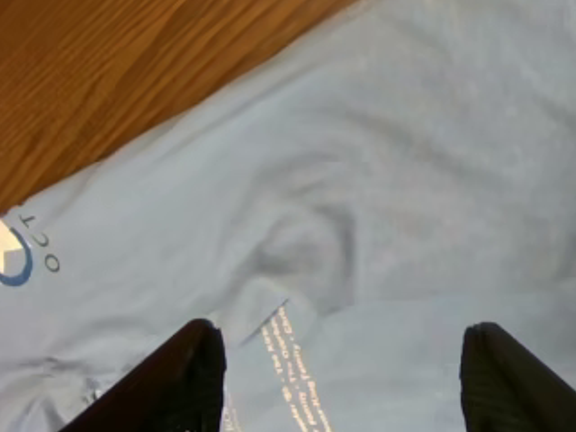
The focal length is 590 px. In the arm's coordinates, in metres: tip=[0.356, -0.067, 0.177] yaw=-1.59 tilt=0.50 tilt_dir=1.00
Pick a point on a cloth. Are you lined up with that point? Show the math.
Cloth: pixel (492, 159)
Spot straight below the gripper: (518, 150)
Offset right in the image ≈ -0.011 m
Offset up in the image ≈ -0.005 m
Image right, in the arm's axes = (cos(yaw), sin(yaw)) = (cos(-1.59), sin(-1.59)) = (-0.019, -1.000)
Image up, in the arm's axes = (-sin(yaw), cos(yaw)) = (1.000, -0.019)
Move = offset right × image right + offset up × image up = -0.011 × (-0.019, -1.000) + (-0.005) × (1.000, -0.019) = (-0.005, 0.011) m
Goal = tip + move = (0.356, -0.067) + (-0.005, 0.011) = (0.351, -0.056) m
Distance to move = √((-0.005)² + 0.011²) = 0.012 m
Lined up (within 0.02 m)? 0.012 < 0.02, so yes
